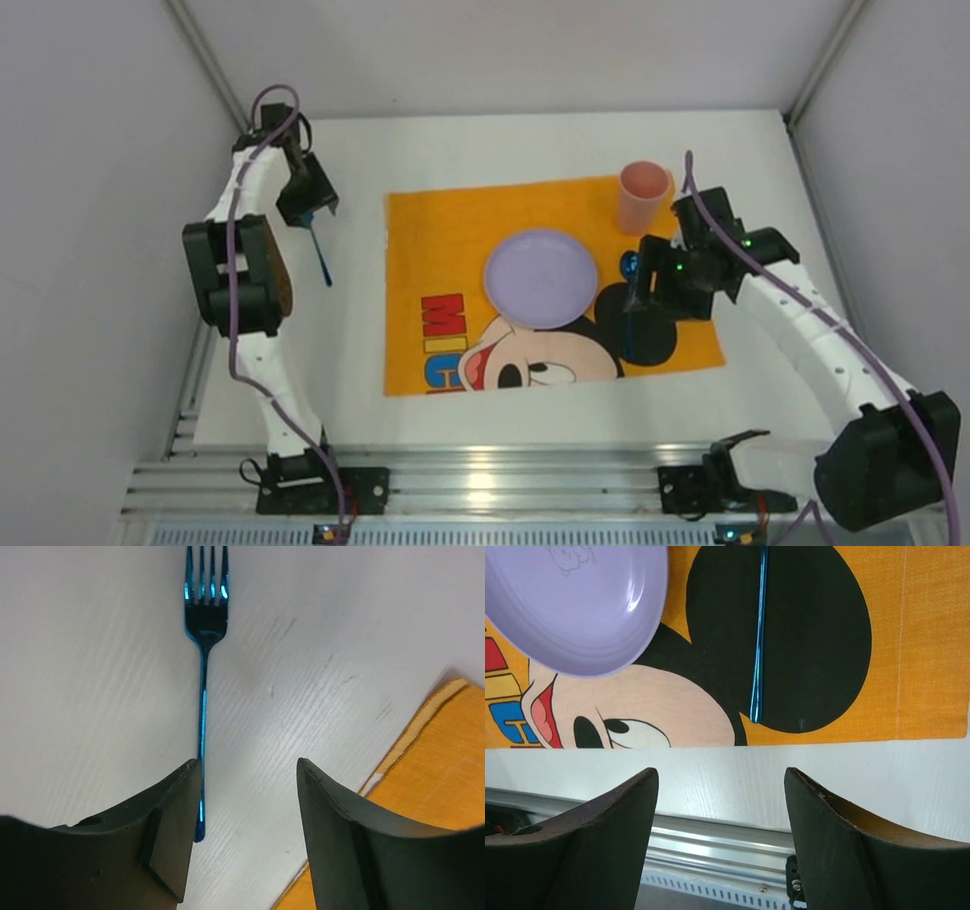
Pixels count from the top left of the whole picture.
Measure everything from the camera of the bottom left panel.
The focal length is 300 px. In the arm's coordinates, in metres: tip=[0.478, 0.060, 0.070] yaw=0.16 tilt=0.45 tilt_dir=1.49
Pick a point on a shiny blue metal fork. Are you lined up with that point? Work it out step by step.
Shiny blue metal fork: pixel (206, 621)
Going straight down, the gripper lands at: (240, 726)
Offset right in the picture ≈ -0.018 m
Offset up in the picture ≈ 0.066 m
Picture right, in the arm's axes = (cos(yaw), sin(yaw)) = (cos(0.16), sin(0.16)) = (0.987, 0.159)
Picture up, in the arm's axes = (-sin(yaw), cos(yaw)) = (-0.159, 0.987)
Move = offset right · picture right + offset up · picture up = -0.018 · (0.987, 0.159) + 0.066 · (-0.159, 0.987) = (-0.028, 0.062) m
New position = tip + move = (0.478, 0.060) + (-0.028, 0.062) = (0.450, 0.122) m
Distance to move = √((-0.028)² + 0.062²) = 0.068 m
Lined up (within 0.02 m)? 0.068 ≥ 0.02, so no
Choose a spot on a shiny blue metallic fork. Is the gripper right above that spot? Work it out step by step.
Shiny blue metallic fork: pixel (202, 698)
Going straight down, the gripper lands at: (240, 726)
Offset right in the picture ≈ -0.023 m
Offset up in the picture ≈ 0.021 m
Picture right, in the arm's axes = (cos(yaw), sin(yaw)) = (cos(0.16), sin(0.16)) = (0.987, 0.159)
Picture up, in the arm's axes = (-sin(yaw), cos(yaw)) = (-0.159, 0.987)
Move = offset right · picture right + offset up · picture up = -0.023 · (0.987, 0.159) + 0.021 · (-0.159, 0.987) = (-0.026, 0.017) m
New position = tip + move = (0.478, 0.060) + (-0.026, 0.017) = (0.452, 0.077) m
Distance to move = √((-0.026)² + 0.017²) = 0.031 m
Lined up (within 0.02 m)? 0.031 ≥ 0.02, so no
